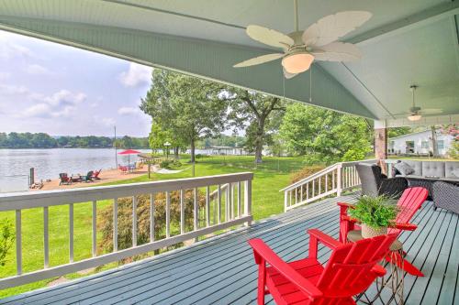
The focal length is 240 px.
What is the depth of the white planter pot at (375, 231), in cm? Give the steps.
Opposite edges: (360, 231), (387, 231)
True size ≈ 22.5 cm
Apparent size = 387 - 360 = 27 px
Distance from the camera = focal length · true size / apparent size = 240 · 22.5 / 27 = 200.0 cm
